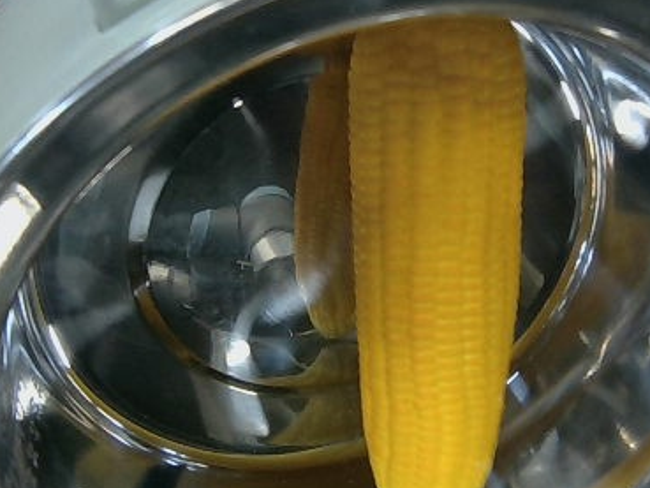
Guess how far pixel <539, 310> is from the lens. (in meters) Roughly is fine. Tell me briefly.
It's roughly 0.31 m from the lens.
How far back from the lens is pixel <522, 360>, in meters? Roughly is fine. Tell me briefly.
I'd estimate 0.31 m.
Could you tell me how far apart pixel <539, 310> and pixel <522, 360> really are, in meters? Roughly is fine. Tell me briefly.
Just about 0.02 m.
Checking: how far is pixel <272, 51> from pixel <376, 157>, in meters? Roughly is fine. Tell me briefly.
The distance is about 0.06 m.
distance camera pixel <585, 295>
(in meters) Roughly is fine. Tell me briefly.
It's roughly 0.29 m from the lens.
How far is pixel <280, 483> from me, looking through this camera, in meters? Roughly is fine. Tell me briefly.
It's 0.31 m away.
